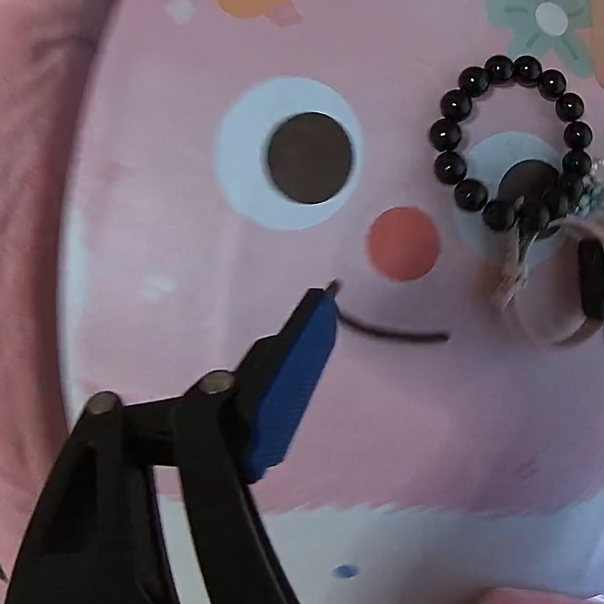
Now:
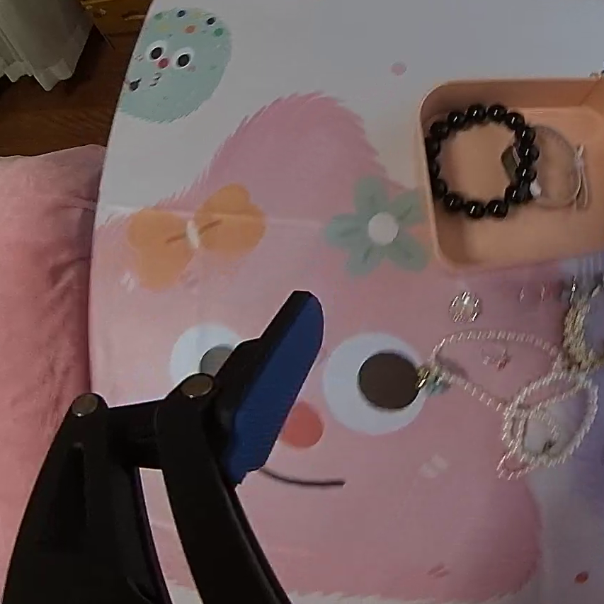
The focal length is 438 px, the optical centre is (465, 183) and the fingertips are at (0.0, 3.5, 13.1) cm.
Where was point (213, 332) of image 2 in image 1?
[307, 92]
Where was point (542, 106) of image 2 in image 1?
out of view
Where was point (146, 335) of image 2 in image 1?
[193, 85]
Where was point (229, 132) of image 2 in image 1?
out of view
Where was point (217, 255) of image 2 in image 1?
out of view
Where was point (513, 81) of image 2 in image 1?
out of view
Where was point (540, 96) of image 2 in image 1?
out of view
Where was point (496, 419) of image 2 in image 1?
out of view
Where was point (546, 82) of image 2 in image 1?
out of view
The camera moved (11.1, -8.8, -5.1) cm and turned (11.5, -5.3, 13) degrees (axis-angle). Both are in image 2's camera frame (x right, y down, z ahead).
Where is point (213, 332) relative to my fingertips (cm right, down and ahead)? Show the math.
Match in image 1: (307, 92)
Lens distortion: too large to triangulate
Estimated depth ≈ 24.7 cm
Right of the camera ≈ -17.0 cm
Down from the camera ≈ 10.0 cm
Offset = (right, down, depth) - fingertips = (-17.0, 10.0, 24.7) - (0.0, 3.5, 13.1) = (-17.0, 6.5, 11.6) cm
Between the fingers? no
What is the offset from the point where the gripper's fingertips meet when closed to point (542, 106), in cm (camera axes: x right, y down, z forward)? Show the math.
Match in image 1: out of view, so can't triangulate
Estimated depth ≈ 34.5 cm
Right of the camera ≈ 6.2 cm
Down from the camera ≈ -6.2 cm
Offset = (right, down, depth) - fingertips = (6.2, -6.2, 34.5) - (0.0, 3.5, 13.1) = (6.2, -9.7, 21.4) cm
Between the fingers? no
